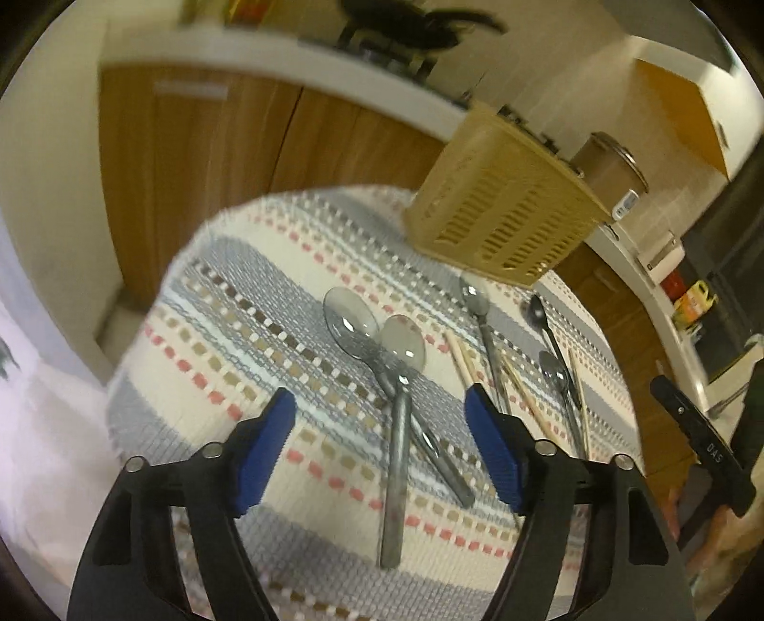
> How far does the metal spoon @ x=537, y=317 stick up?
It stands 1.6cm high.
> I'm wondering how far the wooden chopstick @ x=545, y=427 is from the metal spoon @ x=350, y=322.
About 21.1cm.
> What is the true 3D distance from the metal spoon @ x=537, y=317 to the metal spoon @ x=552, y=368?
Around 6.4cm.
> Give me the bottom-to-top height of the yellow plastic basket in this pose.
It stands 14.8cm high.
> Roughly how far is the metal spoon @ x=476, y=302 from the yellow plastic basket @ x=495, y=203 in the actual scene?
Around 10.2cm.
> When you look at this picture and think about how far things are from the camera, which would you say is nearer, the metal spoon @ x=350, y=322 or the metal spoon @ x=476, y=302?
The closer one is the metal spoon @ x=350, y=322.
